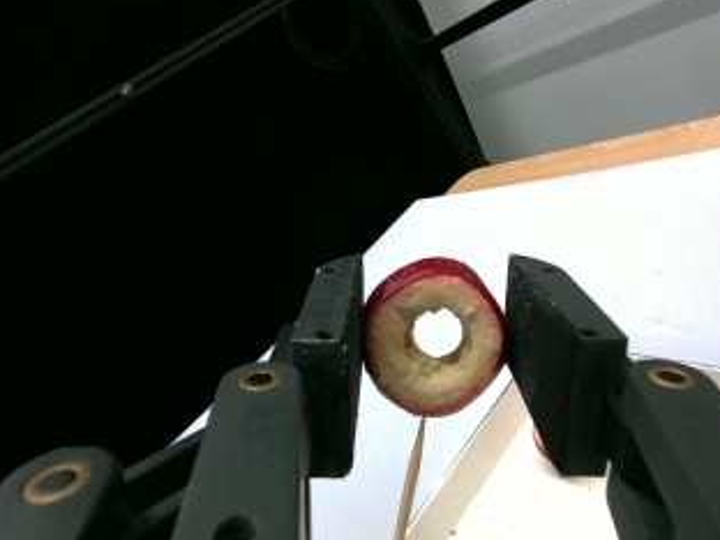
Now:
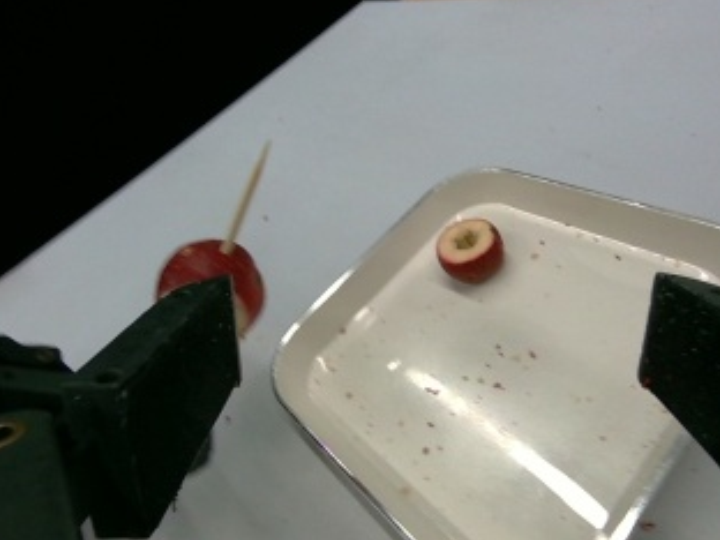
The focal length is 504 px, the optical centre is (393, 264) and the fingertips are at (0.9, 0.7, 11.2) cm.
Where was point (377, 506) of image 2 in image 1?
out of view
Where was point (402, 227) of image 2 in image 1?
[496, 414]
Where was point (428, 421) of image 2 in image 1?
out of view
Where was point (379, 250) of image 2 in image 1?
[478, 439]
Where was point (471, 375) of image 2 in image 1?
out of view
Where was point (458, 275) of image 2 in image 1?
[556, 463]
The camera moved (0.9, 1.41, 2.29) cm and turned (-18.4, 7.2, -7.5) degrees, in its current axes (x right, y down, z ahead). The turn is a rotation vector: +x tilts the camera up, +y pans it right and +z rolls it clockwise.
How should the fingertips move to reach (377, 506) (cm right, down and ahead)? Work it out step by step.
Match in image 1: out of view, so can't triangulate
Depth: about 16.0 cm
Right of the camera = (x - centre x) * depth / focal length = (377 - 393) * 16.0 / 504 = -0.5 cm
Down from the camera = (y - centre y) * depth / focal length = (506 - 264) * 16.0 / 504 = 7.7 cm
From the fingertips = (right, down, depth) - fingertips = (-0.5, 7.7, 16.0) - (0.9, 0.7, 11.2) = (-1.4, 7.0, 4.8) cm
Between the fingers? no
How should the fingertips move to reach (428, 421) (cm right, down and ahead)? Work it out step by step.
Match in image 1: out of view, so can't triangulate
Depth: about 18.9 cm
Right of the camera = (x - centre x) * depth / focal length = (428 - 393) * 18.9 / 504 = 1.3 cm
Down from the camera = (y - centre y) * depth / focal length = (421 - 264) * 18.9 / 504 = 5.9 cm
From the fingertips = (right, down, depth) - fingertips = (1.3, 5.9, 18.9) - (0.9, 0.7, 11.2) = (0.4, 5.2, 7.7) cm
Between the fingers? no
